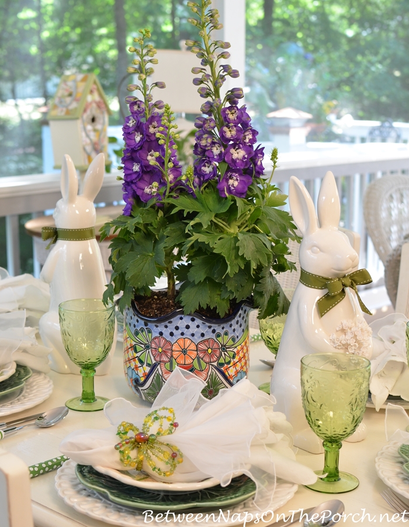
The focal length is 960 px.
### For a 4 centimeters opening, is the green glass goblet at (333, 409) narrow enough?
no

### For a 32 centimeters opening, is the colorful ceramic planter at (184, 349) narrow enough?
yes

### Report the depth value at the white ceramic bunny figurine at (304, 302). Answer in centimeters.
129 centimeters

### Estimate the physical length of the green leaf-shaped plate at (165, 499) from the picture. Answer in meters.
0.19 meters

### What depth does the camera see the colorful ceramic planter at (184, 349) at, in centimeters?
134 centimeters

